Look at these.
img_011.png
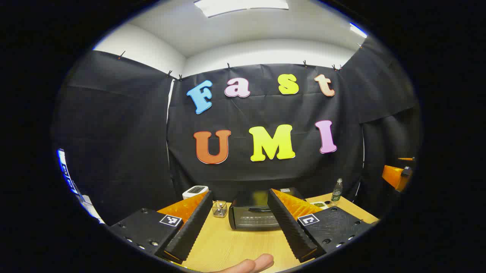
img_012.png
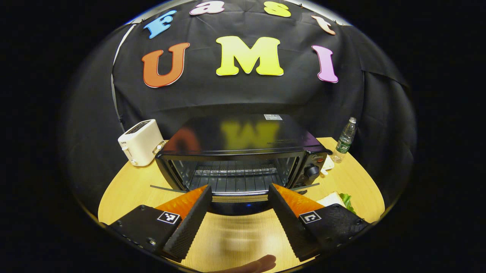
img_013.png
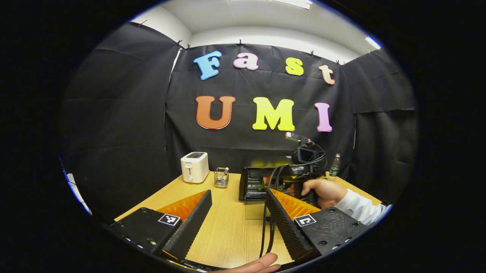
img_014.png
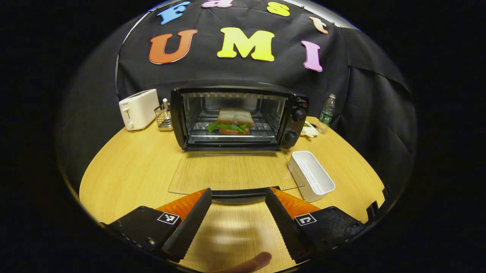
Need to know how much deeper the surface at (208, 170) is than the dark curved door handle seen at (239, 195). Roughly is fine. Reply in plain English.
Along the optical axis, the surface at (208, 170) is offset behind the dark curved door handle seen at (239, 195) by 7 cm.
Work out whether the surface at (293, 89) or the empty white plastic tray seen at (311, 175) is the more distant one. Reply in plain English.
Comparing the empty white plastic tray seen at (311, 175) and the surface at (293, 89), the more distant object is the surface at (293, 89).
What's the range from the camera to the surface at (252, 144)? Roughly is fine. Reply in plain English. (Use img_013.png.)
The distance from the camera to the surface at (252, 144) comes out to 85 cm.
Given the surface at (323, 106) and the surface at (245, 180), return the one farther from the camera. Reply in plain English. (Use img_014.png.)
Comparing the surface at (323, 106) with the surface at (245, 180), the object at greater depth is the surface at (323, 106).
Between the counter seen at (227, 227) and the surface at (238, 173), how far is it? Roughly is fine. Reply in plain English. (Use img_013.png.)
distance from the surface at (238, 173) to the counter seen at (227, 227) is roughly 49 cm
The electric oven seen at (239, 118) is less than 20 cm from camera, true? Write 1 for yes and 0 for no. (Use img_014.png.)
0
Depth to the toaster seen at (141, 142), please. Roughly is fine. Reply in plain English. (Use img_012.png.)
The scene depth at the toaster seen at (141, 142) is 35 cm.
